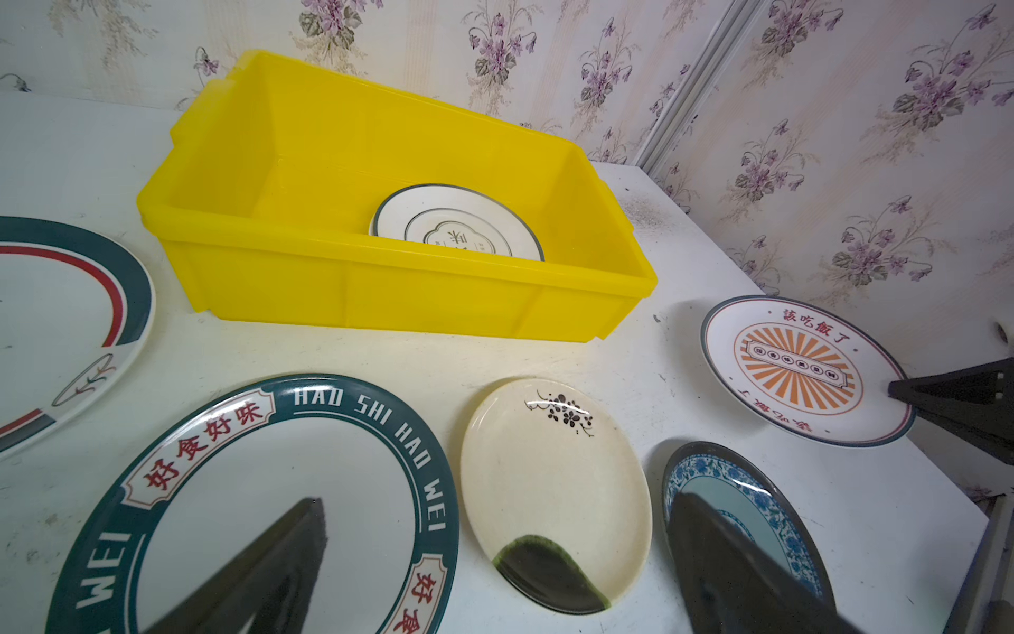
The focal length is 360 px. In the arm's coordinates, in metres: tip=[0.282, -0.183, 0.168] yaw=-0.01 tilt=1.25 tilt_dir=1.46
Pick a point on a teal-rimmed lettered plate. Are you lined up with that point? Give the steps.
Teal-rimmed lettered plate: pixel (263, 449)
Spot straight below the gripper: (416, 602)
Gap right in the image ≈ -0.105 m
Gap up in the image ≈ 0.069 m
Image right, in the arm's axes = (cos(yaw), sin(yaw)) = (cos(-0.01), sin(-0.01)) = (1.000, -0.010)
Image up, in the arm's axes = (-sin(yaw), cos(yaw)) = (0.010, 1.000)
Move = gap right × image right + gap up × image up = -0.105 × (1.000, -0.010) + 0.069 × (0.010, 1.000) = (-0.104, 0.070) m
Target = tip + move = (0.282, -0.183) + (-0.104, 0.070) = (0.178, -0.113) m
Length of the move = √((-0.104)² + 0.070²) = 0.125 m
Lined up (within 0.02 m)? 0.125 ≥ 0.02, so no
